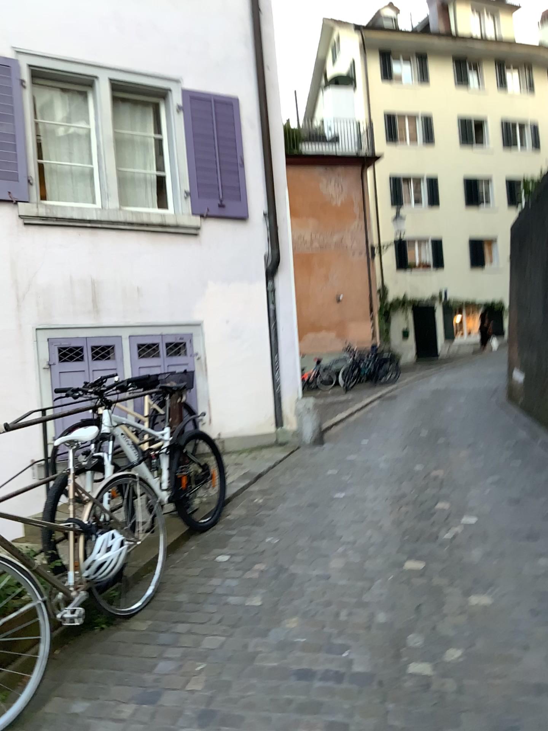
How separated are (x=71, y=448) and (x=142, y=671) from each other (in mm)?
1058

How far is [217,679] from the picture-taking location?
2.37 meters

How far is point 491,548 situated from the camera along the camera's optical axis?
11.6ft

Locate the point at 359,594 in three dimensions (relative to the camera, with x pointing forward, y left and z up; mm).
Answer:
(3053, -435, -1185)

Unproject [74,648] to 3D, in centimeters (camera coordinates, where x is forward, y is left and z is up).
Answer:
(263, 86, -125)

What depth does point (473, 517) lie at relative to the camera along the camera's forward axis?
13.3ft

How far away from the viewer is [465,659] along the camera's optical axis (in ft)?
7.93

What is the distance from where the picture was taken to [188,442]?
416 cm

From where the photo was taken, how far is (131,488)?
10.5ft

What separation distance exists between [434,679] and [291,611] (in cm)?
81

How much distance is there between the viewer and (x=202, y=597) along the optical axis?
3117 millimetres

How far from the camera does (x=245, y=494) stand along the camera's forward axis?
491 cm

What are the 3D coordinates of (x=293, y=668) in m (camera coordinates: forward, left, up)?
(2.43, -0.08, -1.24)

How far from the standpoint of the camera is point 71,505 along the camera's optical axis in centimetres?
297
